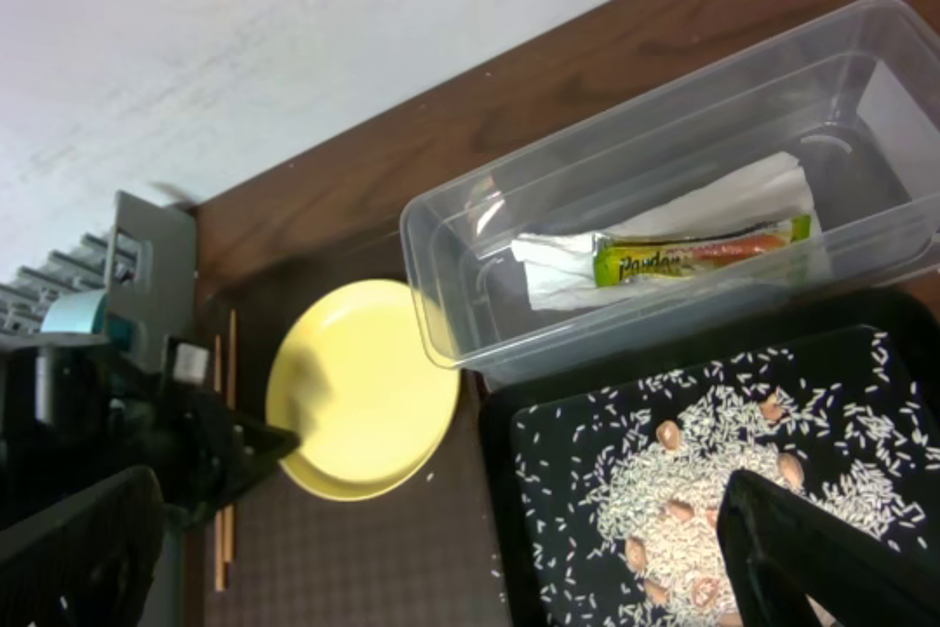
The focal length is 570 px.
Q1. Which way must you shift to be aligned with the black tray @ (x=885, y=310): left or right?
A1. right

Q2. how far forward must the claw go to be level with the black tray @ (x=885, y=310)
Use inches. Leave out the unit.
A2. 9.3

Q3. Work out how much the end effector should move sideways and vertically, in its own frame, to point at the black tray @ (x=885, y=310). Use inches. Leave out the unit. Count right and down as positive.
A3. [10.6, 2.7]

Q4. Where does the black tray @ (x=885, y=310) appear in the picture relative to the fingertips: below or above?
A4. above

